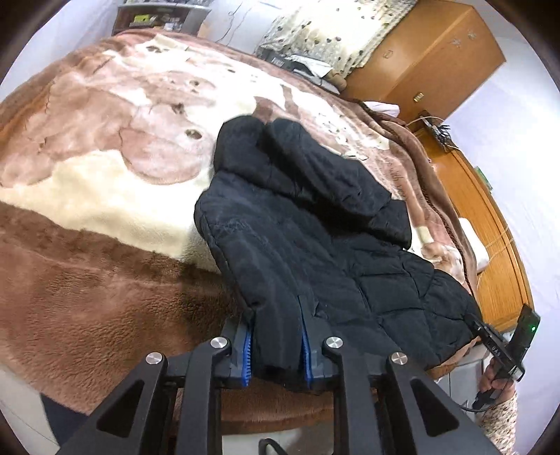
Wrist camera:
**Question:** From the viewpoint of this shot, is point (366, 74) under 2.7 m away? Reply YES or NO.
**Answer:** YES

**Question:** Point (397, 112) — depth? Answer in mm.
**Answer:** I'd estimate 1070 mm.

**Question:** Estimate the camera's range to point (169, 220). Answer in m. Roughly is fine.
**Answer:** Estimated at 0.28 m.

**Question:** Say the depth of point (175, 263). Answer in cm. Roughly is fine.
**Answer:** 26 cm, roughly.

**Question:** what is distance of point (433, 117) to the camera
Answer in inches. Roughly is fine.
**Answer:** Looks like 40 in.

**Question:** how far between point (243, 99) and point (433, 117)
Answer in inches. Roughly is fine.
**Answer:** Roughly 55 in in a straight line.

